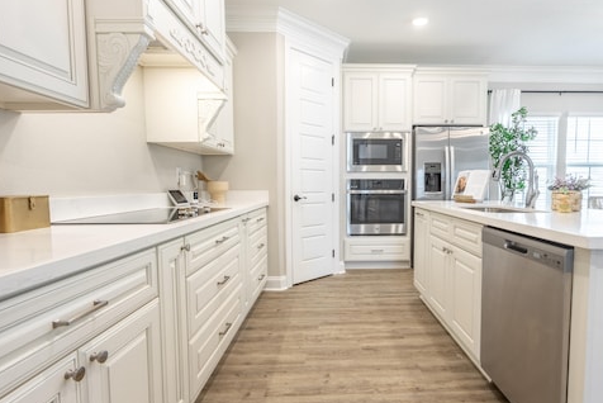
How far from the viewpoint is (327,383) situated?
180cm

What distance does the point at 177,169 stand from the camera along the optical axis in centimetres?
293

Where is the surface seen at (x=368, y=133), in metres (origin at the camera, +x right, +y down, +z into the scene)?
(0.85, -0.84, 4.23)

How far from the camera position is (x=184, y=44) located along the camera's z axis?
1.81m

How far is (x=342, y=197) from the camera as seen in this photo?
4.27 metres

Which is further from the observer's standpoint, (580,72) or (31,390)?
(580,72)

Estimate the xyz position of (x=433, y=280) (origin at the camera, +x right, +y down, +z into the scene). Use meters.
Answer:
(1.03, 0.61, 2.52)

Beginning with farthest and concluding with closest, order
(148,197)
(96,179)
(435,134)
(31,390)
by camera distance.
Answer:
(435,134) > (148,197) > (96,179) > (31,390)

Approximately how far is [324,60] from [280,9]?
0.73 metres

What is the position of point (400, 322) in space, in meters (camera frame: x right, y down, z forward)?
(0.78, 0.94, 2.56)

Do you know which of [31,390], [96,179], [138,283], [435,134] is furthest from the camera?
[435,134]

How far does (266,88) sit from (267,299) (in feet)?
6.78

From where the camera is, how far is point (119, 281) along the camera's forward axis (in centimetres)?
102

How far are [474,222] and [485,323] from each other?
53cm

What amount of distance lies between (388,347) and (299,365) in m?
0.60

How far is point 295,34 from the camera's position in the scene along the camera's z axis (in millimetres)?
3631

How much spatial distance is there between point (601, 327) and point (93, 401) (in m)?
1.46

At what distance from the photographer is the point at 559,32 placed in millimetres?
3602

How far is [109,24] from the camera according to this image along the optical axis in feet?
4.76

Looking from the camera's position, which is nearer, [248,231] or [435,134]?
[248,231]

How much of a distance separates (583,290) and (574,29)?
3.94 m

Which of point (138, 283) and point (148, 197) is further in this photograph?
point (148, 197)

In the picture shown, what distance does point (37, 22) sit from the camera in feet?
4.09
